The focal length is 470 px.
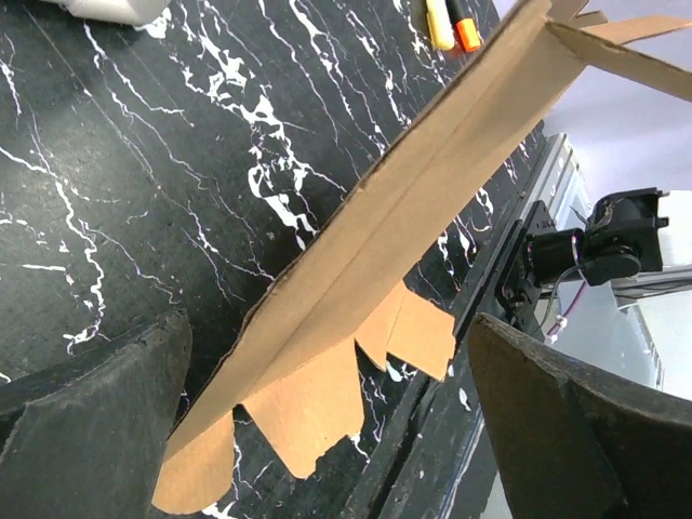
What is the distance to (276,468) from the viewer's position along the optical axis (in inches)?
11.13

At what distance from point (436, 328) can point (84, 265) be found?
271 millimetres

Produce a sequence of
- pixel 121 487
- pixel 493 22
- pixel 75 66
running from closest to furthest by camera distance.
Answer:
pixel 121 487, pixel 75 66, pixel 493 22

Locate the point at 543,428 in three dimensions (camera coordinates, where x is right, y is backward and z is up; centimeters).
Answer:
(4.1, -9.6, -3.5)

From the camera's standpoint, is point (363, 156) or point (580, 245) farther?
point (580, 245)

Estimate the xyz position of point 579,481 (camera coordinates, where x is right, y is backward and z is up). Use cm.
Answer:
(4.1, -8.2, -3.9)

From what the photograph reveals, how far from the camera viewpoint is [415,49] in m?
0.483

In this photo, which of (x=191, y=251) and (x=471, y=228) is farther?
(x=471, y=228)

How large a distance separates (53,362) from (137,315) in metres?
0.044

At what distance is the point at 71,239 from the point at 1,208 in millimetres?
31

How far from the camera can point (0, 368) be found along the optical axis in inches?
7.64

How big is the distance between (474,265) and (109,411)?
44.5cm

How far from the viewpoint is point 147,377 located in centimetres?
11.3

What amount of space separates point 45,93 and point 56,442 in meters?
0.211

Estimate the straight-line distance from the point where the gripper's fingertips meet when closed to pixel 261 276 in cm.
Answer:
15.8

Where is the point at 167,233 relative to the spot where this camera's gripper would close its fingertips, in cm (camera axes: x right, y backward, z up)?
(-9.4, -10.9, 3.4)

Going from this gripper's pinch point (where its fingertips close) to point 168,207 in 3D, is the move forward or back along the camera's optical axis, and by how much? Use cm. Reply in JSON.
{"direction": "forward", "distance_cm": 11.2}

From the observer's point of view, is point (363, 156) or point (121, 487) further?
point (363, 156)

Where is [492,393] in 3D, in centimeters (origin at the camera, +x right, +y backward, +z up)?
(4.0, -12.7, -3.6)

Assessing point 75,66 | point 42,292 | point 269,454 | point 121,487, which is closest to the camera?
point 121,487

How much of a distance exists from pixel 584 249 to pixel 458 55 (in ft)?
0.868

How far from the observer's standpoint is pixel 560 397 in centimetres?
8.9

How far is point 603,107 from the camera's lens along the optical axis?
708mm

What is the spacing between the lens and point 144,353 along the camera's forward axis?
0.111 m

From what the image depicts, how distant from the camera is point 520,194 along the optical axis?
61.9 centimetres

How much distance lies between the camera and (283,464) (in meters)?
0.287

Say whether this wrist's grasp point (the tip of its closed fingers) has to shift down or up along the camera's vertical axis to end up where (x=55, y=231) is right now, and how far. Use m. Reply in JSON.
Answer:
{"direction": "up", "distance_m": 0.032}
